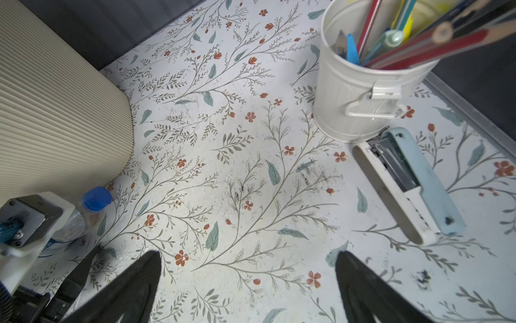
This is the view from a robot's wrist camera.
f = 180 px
Which side would I find the stapler @ (389, 157) on relative to my fingers, left or right? right
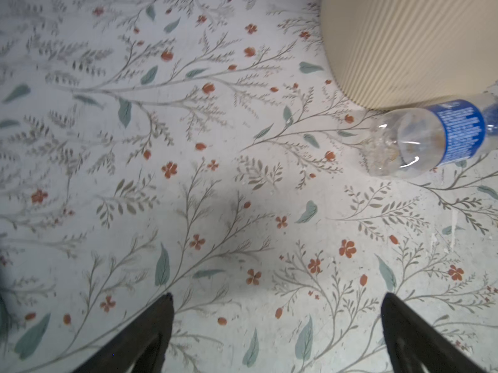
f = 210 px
Which side would I find the bottle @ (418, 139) on relative to my fingers, left or right? right
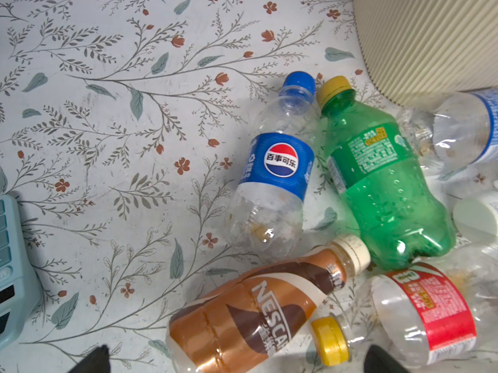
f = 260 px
Which side would I find the blue-labelled bottle @ (264, 215) on relative to my fingers, left or right? right
